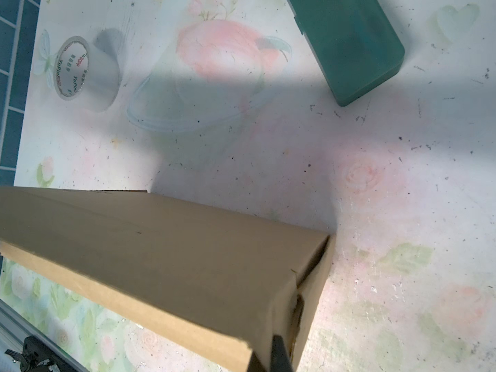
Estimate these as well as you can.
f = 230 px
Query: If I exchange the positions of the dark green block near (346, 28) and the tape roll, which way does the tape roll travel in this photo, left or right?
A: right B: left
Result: A
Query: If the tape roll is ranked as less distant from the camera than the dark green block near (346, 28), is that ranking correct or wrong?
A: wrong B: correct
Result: A
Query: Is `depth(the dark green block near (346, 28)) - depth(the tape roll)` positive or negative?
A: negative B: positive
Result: A
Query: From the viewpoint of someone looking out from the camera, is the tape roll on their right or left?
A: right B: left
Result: B
